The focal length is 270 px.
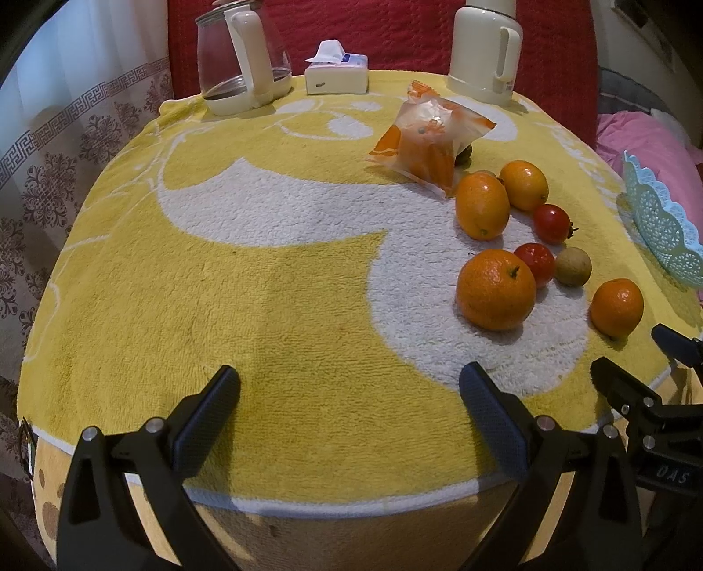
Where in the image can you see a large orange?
(616, 306)

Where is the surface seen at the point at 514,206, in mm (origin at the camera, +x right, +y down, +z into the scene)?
(127, -64, 173)

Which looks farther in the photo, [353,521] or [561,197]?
[561,197]

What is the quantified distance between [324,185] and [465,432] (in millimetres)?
181

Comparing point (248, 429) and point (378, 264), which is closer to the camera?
point (248, 429)

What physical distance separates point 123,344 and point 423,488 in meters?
0.176

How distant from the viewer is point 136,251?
0.164 meters

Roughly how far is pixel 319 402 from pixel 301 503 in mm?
44

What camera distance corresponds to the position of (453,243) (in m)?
0.154

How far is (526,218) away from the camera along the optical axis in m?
0.168

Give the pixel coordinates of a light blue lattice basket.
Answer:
[659, 224]

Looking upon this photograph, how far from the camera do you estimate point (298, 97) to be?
0.326 metres

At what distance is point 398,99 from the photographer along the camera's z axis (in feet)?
0.995

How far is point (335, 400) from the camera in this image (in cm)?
10.5

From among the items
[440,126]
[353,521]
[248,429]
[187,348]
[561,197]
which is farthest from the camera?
[561,197]

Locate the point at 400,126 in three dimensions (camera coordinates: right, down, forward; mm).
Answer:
(36, -114, 162)

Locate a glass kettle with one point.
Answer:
[237,66]

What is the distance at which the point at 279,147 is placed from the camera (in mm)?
230

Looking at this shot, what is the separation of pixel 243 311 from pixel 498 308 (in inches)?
4.81

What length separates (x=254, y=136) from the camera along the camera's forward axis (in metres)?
0.249
